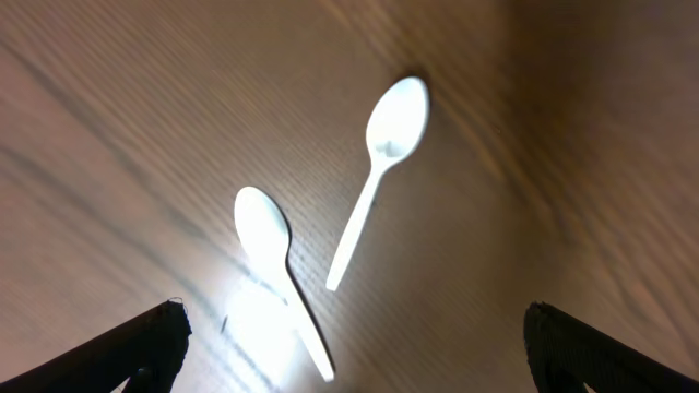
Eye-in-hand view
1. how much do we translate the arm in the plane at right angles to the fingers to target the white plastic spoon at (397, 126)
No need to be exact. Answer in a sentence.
In the wrist camera view, aligning the jaws with the white plastic spoon at (397, 126) takes a move of 3 centimeters to the right and 1 centimeter up.
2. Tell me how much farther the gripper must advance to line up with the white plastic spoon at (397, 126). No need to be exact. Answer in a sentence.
Projected onto the approach axis, the distance from the fingertips to the white plastic spoon at (397, 126) comes to 18 centimeters.
